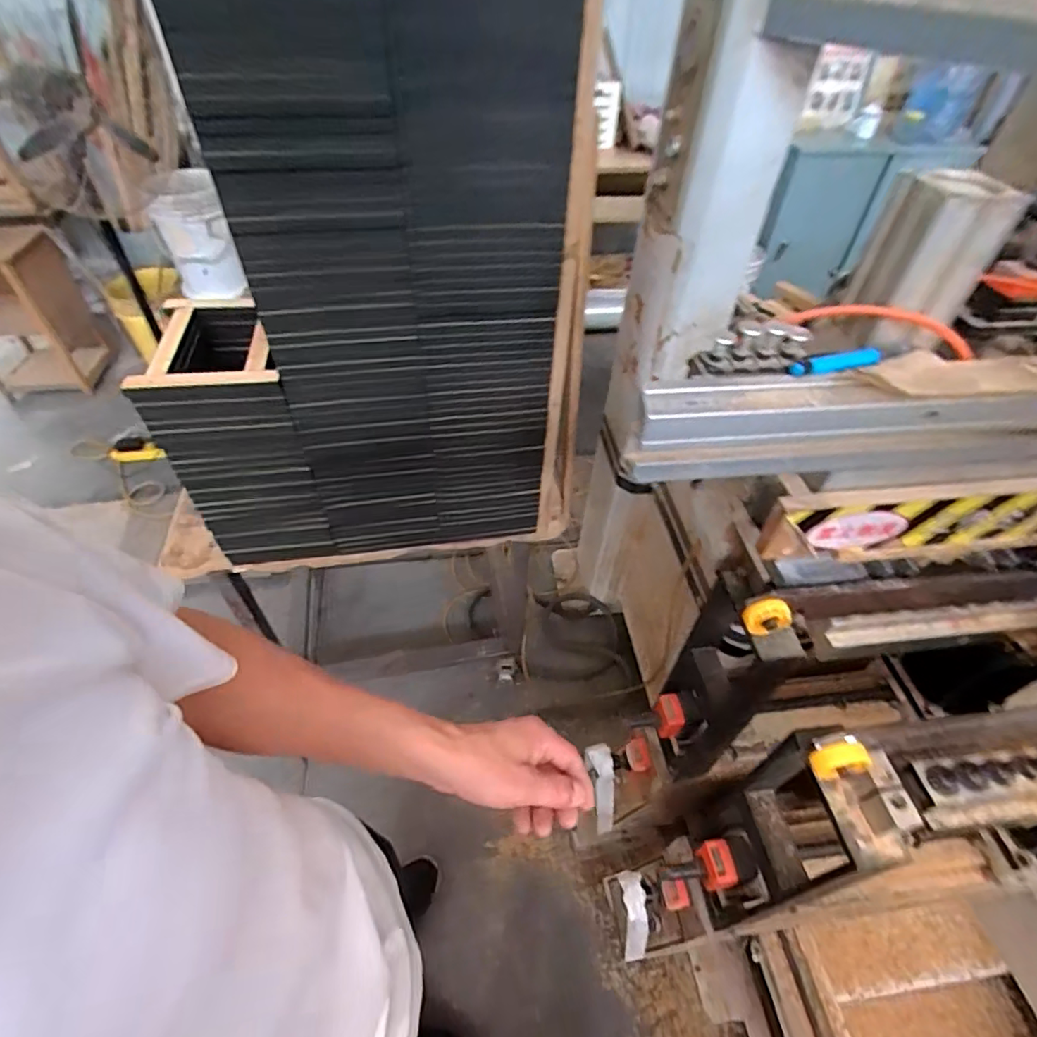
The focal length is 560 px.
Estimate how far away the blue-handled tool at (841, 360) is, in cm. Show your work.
Opposite edges: (787, 370), (884, 355)
True span parallel to the image plane ~ 8.0 cm
Span in pixels = sqrt((884 - 787)**2 + (370 - 355)**2) = 98 px
Depth = focal length * true span / span in pixels = 560 * 8.0 / 98 = 45.7 cm
